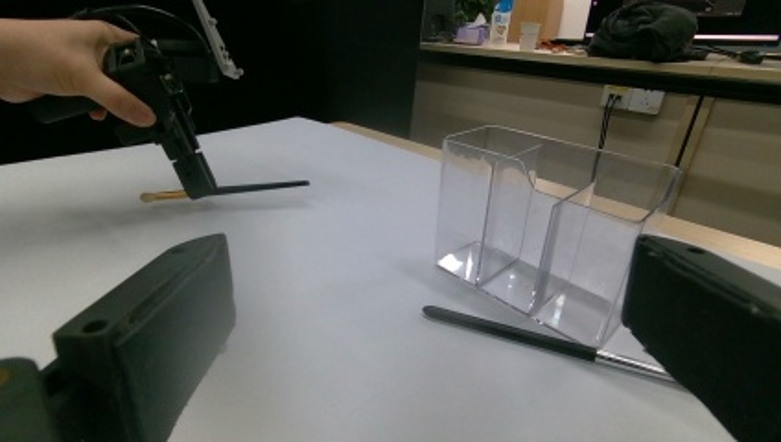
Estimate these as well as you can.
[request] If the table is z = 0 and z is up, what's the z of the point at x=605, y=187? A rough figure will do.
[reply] 3 inches
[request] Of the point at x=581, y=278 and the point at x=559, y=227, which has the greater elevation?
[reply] the point at x=559, y=227
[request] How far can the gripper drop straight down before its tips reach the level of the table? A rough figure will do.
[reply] 4 inches
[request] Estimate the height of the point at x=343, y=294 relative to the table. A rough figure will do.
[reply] 0 inches
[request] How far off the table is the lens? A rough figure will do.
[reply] 7 inches
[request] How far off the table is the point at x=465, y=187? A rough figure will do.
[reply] 3 inches
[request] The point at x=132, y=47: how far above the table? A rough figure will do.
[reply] 6 inches
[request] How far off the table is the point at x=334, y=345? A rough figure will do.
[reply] 0 inches
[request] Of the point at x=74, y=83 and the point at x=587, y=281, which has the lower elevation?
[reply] the point at x=587, y=281
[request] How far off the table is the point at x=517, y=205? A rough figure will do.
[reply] 3 inches
